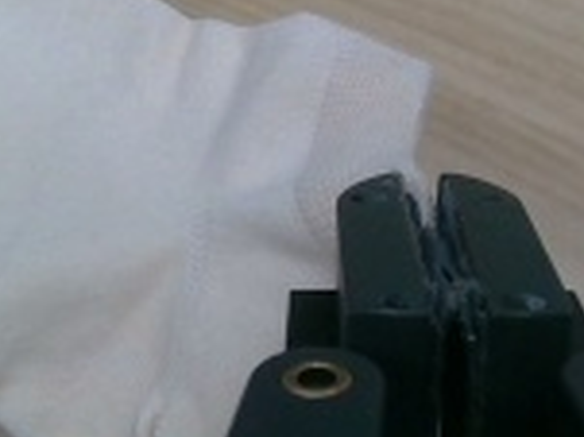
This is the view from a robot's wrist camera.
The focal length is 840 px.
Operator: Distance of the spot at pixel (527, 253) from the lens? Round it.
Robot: ~0.09 metres
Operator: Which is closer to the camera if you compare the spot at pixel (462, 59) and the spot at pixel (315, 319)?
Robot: The spot at pixel (315, 319)
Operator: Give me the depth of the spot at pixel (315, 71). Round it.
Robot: ~0.14 metres
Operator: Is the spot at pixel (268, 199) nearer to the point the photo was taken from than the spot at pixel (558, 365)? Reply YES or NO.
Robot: NO
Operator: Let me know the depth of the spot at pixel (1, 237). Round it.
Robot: ~0.14 metres
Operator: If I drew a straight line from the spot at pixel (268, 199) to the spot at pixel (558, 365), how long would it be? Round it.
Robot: ~0.06 metres
